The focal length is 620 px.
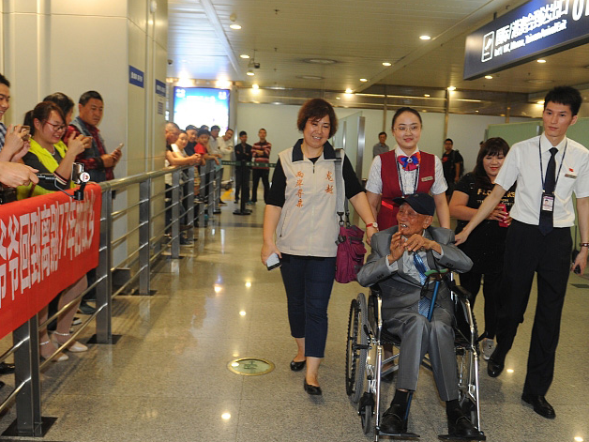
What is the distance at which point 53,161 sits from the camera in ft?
12.7

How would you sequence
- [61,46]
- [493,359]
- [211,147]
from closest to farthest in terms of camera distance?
[493,359], [61,46], [211,147]

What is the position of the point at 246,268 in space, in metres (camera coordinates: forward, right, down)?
(6.91, -0.53, 0.53)

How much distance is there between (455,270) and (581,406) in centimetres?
119

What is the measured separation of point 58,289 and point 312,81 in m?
16.5

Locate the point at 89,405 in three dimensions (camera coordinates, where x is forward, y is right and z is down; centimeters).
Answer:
(324, -106, 95)

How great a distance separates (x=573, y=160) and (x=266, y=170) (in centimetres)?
1026

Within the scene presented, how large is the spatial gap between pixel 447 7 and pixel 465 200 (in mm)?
4698

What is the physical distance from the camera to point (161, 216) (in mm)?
7179

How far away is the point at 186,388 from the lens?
354 cm

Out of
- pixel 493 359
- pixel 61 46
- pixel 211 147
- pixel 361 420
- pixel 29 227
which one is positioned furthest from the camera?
pixel 211 147

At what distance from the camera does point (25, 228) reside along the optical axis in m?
2.64

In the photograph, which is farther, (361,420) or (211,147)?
(211,147)

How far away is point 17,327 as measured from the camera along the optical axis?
2601mm

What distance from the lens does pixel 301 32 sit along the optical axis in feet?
35.1

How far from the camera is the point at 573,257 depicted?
3.63 m

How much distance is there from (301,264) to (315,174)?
52cm

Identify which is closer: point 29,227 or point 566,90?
point 29,227

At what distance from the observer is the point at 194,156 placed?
8148 mm

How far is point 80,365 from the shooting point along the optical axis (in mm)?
3813

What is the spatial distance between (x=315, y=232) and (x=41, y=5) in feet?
12.1

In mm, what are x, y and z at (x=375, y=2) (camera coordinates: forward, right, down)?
(8054, 1049, -2817)

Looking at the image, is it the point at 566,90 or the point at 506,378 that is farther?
the point at 506,378
